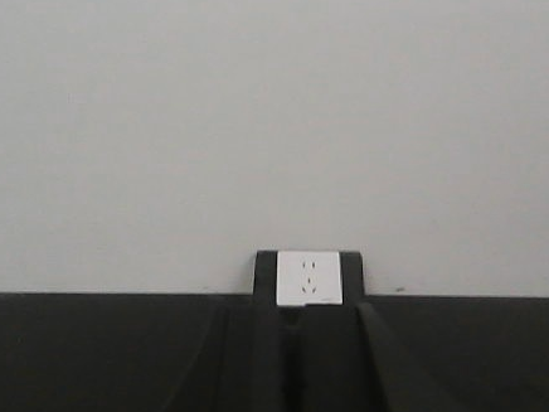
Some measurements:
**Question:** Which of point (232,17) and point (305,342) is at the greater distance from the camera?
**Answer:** point (232,17)

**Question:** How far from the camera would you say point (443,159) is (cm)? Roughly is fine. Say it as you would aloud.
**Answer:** eighty-one centimetres

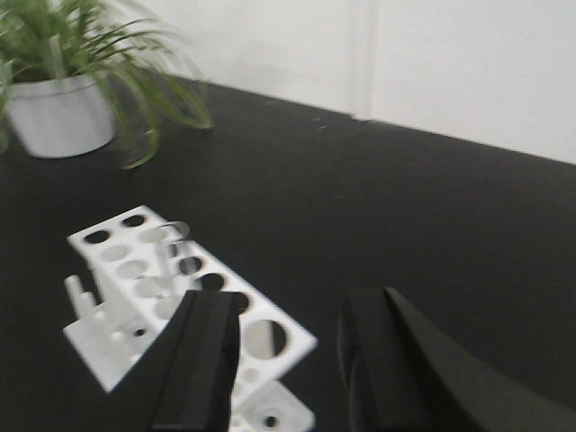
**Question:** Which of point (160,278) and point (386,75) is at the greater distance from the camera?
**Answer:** point (386,75)

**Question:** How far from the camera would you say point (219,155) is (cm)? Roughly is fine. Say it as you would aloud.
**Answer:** seventy-one centimetres

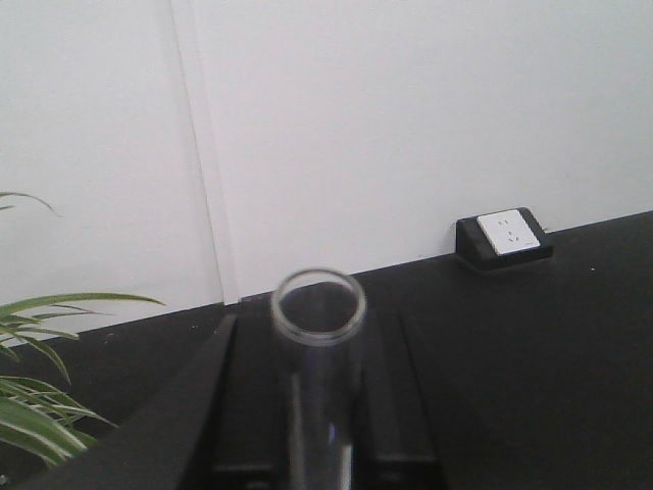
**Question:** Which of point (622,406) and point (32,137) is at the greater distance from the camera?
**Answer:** point (32,137)

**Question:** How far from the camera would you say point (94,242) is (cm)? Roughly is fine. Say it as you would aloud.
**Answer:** seventy-five centimetres

